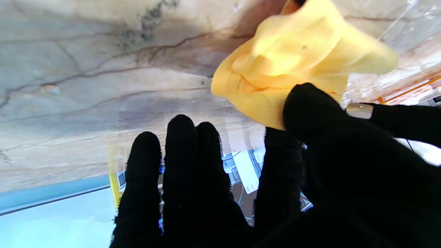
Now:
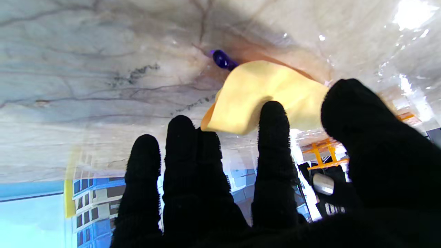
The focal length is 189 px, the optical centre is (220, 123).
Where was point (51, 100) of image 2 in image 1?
[58, 81]
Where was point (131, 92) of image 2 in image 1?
[149, 54]
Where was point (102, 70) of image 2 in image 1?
[102, 21]
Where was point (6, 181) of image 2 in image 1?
[57, 181]
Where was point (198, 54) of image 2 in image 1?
out of view
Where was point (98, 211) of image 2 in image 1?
hidden
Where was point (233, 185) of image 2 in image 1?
hidden
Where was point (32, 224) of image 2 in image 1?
[88, 218]
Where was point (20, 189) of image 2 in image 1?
[71, 187]
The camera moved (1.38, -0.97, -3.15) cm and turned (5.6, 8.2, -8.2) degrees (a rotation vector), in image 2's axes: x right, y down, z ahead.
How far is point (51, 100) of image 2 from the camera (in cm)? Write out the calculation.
Match in image 1: (58, 81)
Lens distortion: small
With the camera's turn undone = (58, 81) rotated by (-5.6, -8.2, 8.2) degrees = (17, 68)
Parallax in x = 17 - 51 = -34 px
Pixels from centre = 17 - 220 = -203 px
Depth = (focal length * move right - pixels from centre * move ahead) / parallax = (189 * 1.38 - (-203) * (-3.15)) / (-34) = (260.82 - 639.45) / (-34) = -378.63 / (-34) = 11.1 cm
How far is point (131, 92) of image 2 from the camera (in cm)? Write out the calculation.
Match in image 1: (149, 54)
Lens distortion: small
With the camera's turn undone = (149, 54) rotated by (-5.6, -8.2, 8.2) degrees = (129, 59)
Parallax in y = 59 - 92 = -33 px
Pixels from centre = 59 - 123 = -64 px
Depth = (focal length * move down - pixels from centre * move ahead) / parallax = (189 * (-0.97) - (-64) * (-3.15)) / (-33) = (-183.33 - 201.6) / (-33) = -384.93 / (-33) = 11.7 cm
